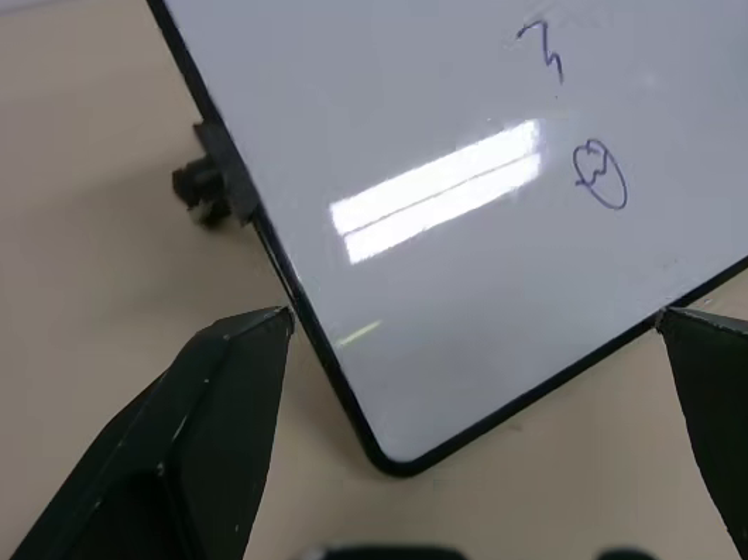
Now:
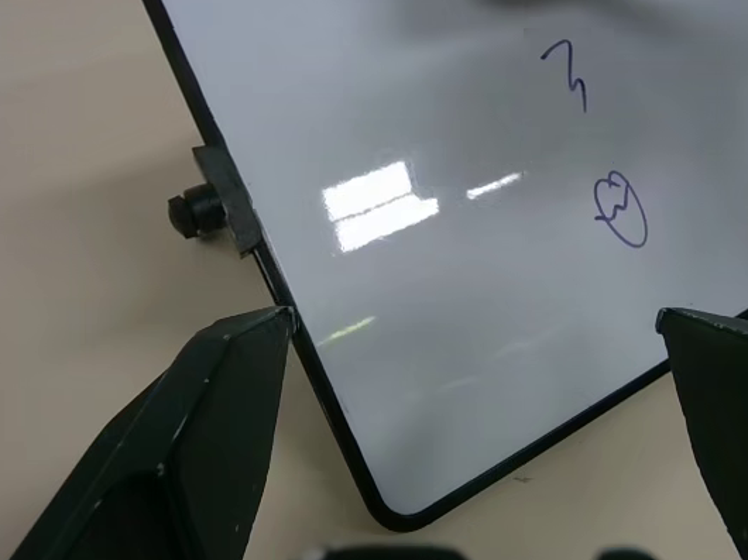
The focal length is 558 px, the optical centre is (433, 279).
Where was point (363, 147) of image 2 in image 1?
[352, 121]
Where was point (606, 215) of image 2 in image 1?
[586, 180]
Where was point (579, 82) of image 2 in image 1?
[555, 57]
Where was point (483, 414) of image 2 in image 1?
[475, 366]
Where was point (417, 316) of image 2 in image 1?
[408, 276]
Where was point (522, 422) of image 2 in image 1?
[513, 374]
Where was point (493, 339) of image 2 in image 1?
[482, 296]
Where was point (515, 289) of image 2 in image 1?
[501, 250]
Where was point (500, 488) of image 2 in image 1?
[495, 439]
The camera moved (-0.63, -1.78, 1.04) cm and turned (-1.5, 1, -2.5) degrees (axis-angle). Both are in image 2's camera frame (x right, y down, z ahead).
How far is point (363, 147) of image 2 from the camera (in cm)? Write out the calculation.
Match in image 1: (352, 121)
Lens distortion: small
Corrected for the turn = (352, 121) rotated by (1.5, -1, 2.5) degrees = (349, 101)
Shift in y = 101 - 147 = -46 px
Pixels from centre = 101 - 279 = -178 px
Depth = (focal length * move down - pixels from centre * move ahead) / shift = (558 * (-1.78) - (-178) * 1.04) / (-46) = (-993.24 - (-185.12)) / (-46) = -808.12 / (-46) = 17.6 cm
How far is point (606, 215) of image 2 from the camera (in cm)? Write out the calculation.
Match in image 1: (586, 180)
Lens distortion: small
Corrected for the turn = (586, 180) rotated by (1.5, -1, 2.5) degrees = (581, 172)
Shift in y = 172 - 215 = -43 px
Pixels from centre = 172 - 279 = -107 px
Depth = (focal length * move down - pixels from centre * move ahead) / shift = (558 * (-1.78) - (-107) * 1.04) / (-43) = (-993.24 - (-111.28)) / (-43) = -881.96 / (-43) = 20.5 cm
